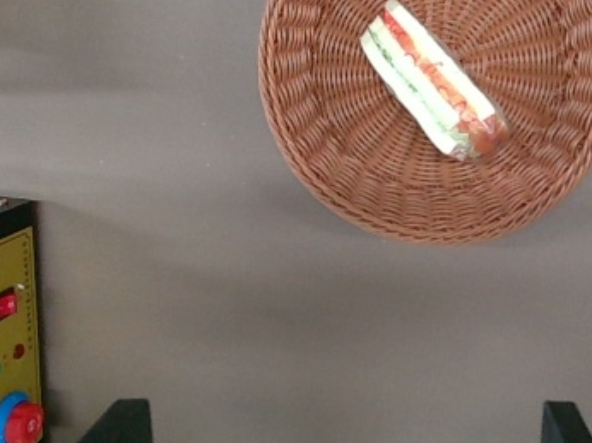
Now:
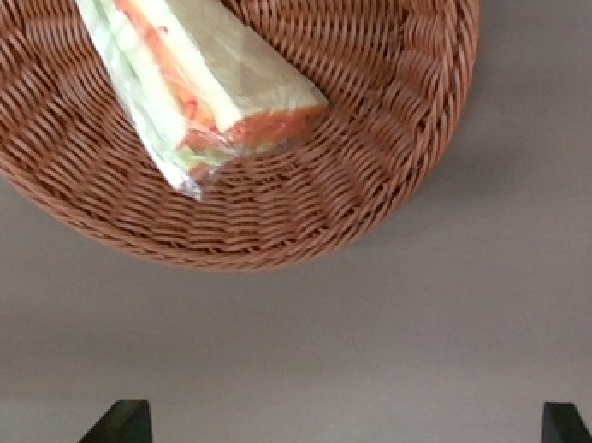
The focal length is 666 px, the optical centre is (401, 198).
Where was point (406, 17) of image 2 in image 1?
[568, 80]
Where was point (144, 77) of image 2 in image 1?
[424, 91]
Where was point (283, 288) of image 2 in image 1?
[449, 277]
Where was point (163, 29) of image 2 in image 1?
[439, 64]
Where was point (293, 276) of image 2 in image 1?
[458, 268]
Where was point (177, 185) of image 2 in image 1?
[447, 152]
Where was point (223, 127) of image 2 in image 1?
[482, 118]
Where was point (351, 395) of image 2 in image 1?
[486, 376]
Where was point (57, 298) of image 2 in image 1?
[275, 275]
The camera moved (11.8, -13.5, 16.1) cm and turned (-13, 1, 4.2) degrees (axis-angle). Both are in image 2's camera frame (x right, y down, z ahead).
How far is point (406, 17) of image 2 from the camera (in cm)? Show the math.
Match in image 1: (568, 80)
Lens distortion: small
Without the rotation = (568, 80) rotated by (13, -1, -4.2) degrees = (552, -97)
Shift in x = 552 − 406 = 146 px
Pixels from centre = 552 − 401 = 151 px
Depth = (focal length × move right − pixels from centre × move ahead) ÷ shift = (666 × 11.8 − 151 × 16.1) ÷ 146 = (7858.8 − 2431.1) ÷ 146 = 5427.7 ÷ 146 = 37.2 cm
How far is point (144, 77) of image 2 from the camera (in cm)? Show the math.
Match in image 1: (424, 91)
Lens distortion: small
Without the rotation = (424, 91) rotated by (13, -1, -4.2) degrees = (399, -74)
Shift in x = 399 − 144 = 255 px
Pixels from centre = 399 − 401 = -2 px
Depth = (focal length × move right − pixels from centre × move ahead) ÷ shift = (666 × 11.8 − (-2) × 16.1) ÷ 255 = (7858.8 − (-32.2)) ÷ 255 = 7891 ÷ 255 = 30.9 cm
